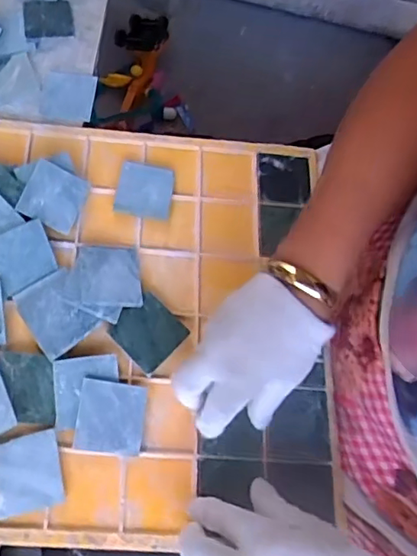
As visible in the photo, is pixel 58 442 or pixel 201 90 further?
pixel 201 90

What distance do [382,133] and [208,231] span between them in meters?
0.171

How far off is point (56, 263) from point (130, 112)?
68.1 centimetres

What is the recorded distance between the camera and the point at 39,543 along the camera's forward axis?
0.409m

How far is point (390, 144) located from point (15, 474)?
35.0 cm

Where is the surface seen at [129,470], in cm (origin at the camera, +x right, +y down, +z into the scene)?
(-6.3, 14.0, 43.5)

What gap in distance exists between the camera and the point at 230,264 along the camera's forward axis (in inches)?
18.85

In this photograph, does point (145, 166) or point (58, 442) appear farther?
point (145, 166)

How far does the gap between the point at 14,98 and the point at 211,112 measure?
2.210 feet

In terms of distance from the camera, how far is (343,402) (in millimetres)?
449

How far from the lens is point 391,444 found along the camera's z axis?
422 mm

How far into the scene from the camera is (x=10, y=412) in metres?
0.410

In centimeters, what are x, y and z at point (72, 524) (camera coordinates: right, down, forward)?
(-10.2, 17.4, 42.0)

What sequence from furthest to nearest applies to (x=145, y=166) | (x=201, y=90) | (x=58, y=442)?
(x=201, y=90), (x=145, y=166), (x=58, y=442)

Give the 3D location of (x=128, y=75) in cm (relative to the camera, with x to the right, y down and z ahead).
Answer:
(-16.4, -41.4, 105.4)

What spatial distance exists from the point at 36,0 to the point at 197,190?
264 millimetres

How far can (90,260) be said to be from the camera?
43.8 centimetres

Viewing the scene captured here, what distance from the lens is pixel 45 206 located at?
434 millimetres

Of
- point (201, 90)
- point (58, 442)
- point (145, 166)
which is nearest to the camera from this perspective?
point (58, 442)

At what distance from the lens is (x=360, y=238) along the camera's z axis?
387mm

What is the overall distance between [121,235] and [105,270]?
0.132 ft

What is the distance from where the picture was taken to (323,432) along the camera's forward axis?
46.3 centimetres
